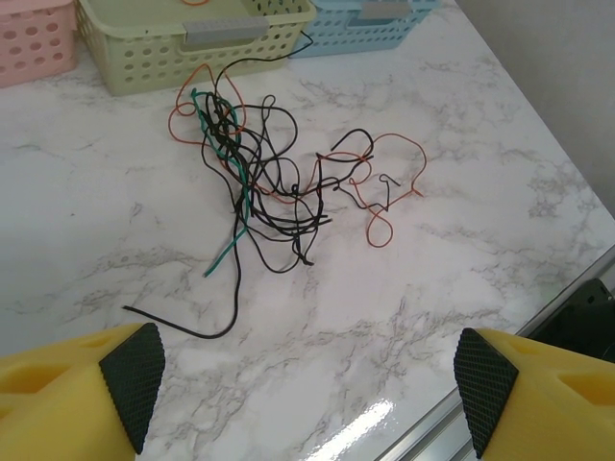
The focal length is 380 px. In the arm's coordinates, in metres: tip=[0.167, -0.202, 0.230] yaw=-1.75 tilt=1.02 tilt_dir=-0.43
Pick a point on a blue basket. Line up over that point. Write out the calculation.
Blue basket: pixel (347, 26)
Where the gripper would land: (197, 389)
Offset right in the picture ≈ 0.107 m
Offset up in the picture ≈ 0.395 m
Picture right, in the arm's axes = (cos(yaw), sin(yaw)) = (cos(-1.75), sin(-1.75)) = (-0.178, -0.984)
Picture up, in the arm's axes = (-sin(yaw), cos(yaw)) = (0.984, -0.178)
Move = offset right · picture right + offset up · picture up = 0.107 · (-0.178, -0.984) + 0.395 · (0.984, -0.178) = (0.370, -0.176) m
Target = tip + move = (0.167, -0.202) + (0.370, -0.176) = (0.537, -0.378) m
Distance to move = √(0.370² + (-0.176)²) = 0.410 m
Lined up before the move (within 0.02 m)? 0.410 ≥ 0.02, so no
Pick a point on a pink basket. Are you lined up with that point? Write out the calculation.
Pink basket: pixel (36, 40)
Where the gripper would land: (197, 389)
Offset right in the picture ≈ -0.165 m
Offset up in the picture ≈ 0.241 m
Picture right, in the arm's axes = (cos(yaw), sin(yaw)) = (cos(-1.75), sin(-1.75)) = (-0.178, -0.984)
Picture up, in the arm's axes = (-sin(yaw), cos(yaw)) = (0.984, -0.178)
Move = offset right · picture right + offset up · picture up = -0.165 · (-0.178, -0.984) + 0.241 · (0.984, -0.178) = (0.267, 0.119) m
Target = tip + move = (0.167, -0.202) + (0.267, 0.119) = (0.434, -0.083) m
Distance to move = √(0.267² + 0.119²) = 0.292 m
Lined up (within 0.02 m)? 0.292 ≥ 0.02, so no
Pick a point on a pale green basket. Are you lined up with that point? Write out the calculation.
Pale green basket: pixel (146, 43)
Where the gripper would land: (197, 389)
Offset right in the picture ≈ -0.087 m
Offset up in the picture ≈ 0.250 m
Picture right, in the arm's axes = (cos(yaw), sin(yaw)) = (cos(-1.75), sin(-1.75)) = (-0.178, -0.984)
Picture up, in the arm's axes = (-sin(yaw), cos(yaw)) = (0.984, -0.178)
Move = offset right · picture right + offset up · picture up = -0.087 · (-0.178, -0.984) + 0.250 · (0.984, -0.178) = (0.261, 0.041) m
Target = tip + move = (0.167, -0.202) + (0.261, 0.041) = (0.428, -0.161) m
Distance to move = √(0.261² + 0.041²) = 0.264 m
Lined up (within 0.02 m)? 0.264 ≥ 0.02, so no
